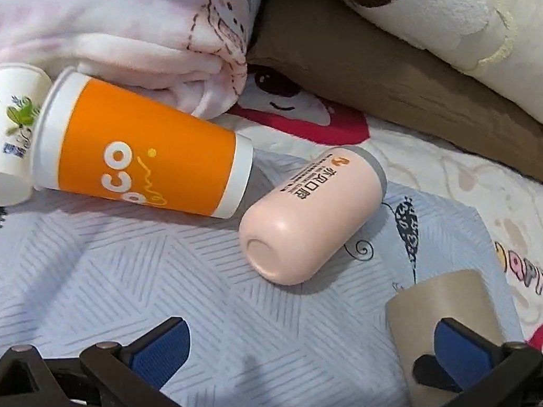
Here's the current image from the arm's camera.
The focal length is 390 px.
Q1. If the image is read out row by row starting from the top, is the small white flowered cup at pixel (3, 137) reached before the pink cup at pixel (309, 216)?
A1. yes

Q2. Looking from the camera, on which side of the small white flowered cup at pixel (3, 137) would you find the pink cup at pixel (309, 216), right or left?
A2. right

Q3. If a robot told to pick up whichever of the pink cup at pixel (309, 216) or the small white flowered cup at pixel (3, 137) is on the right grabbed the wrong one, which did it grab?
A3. the small white flowered cup

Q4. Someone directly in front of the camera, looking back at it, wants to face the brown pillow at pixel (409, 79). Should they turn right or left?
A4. left

